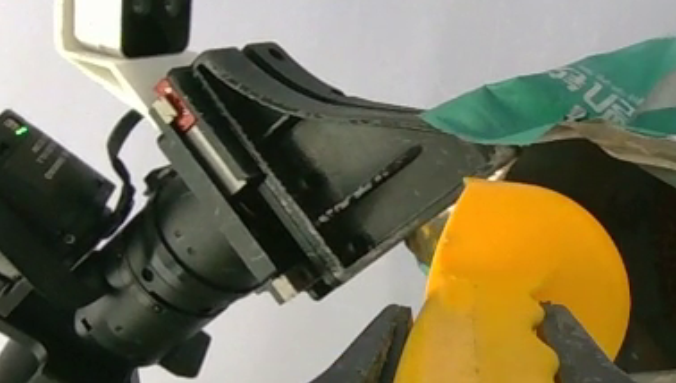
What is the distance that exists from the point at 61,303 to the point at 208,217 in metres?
0.085

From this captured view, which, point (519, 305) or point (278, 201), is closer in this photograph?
point (519, 305)

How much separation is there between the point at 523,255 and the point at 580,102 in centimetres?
11.9

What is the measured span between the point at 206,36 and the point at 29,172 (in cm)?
43.7

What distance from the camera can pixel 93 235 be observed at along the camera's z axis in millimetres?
349

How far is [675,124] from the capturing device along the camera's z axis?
24.7 centimetres

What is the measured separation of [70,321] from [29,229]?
0.151ft

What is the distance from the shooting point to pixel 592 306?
0.159m

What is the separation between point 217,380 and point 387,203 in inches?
21.61

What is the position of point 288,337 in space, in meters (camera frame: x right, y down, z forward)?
(-0.046, 0.147, 0.792)

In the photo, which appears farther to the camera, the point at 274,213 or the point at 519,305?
the point at 274,213

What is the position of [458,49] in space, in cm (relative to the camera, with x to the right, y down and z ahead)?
(12.0, -14.0, 76.1)

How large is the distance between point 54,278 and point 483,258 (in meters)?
0.243

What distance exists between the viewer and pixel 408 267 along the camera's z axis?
0.787 meters

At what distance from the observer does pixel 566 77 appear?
27.6 centimetres

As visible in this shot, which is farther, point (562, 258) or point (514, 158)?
point (514, 158)

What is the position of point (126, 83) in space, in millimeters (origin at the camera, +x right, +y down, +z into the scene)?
(-76, -40, 306)

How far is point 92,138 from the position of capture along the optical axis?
0.758 meters

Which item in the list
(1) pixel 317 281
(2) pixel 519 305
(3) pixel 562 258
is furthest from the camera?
(1) pixel 317 281

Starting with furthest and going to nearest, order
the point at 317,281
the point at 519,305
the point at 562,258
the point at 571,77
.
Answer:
the point at 317,281 → the point at 571,77 → the point at 562,258 → the point at 519,305

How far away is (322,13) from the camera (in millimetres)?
752

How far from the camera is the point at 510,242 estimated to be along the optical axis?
16.3 cm

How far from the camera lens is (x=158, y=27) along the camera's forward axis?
326 millimetres
